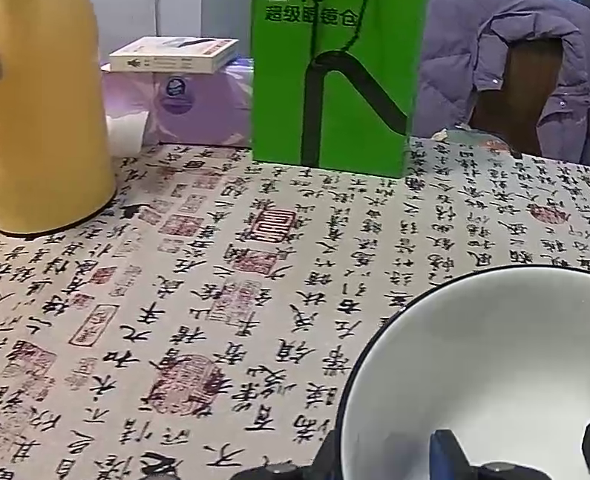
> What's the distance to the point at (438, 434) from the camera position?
I'd estimate 13.4 centimetres.
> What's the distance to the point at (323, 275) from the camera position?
I'd estimate 44.2 centimetres.
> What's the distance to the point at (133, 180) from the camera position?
I'd estimate 58.2 centimetres.
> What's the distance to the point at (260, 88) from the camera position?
I'd estimate 58.9 centimetres.
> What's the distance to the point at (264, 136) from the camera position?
I'd estimate 61.4 centimetres.
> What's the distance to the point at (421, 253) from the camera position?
I'd estimate 47.0 centimetres.
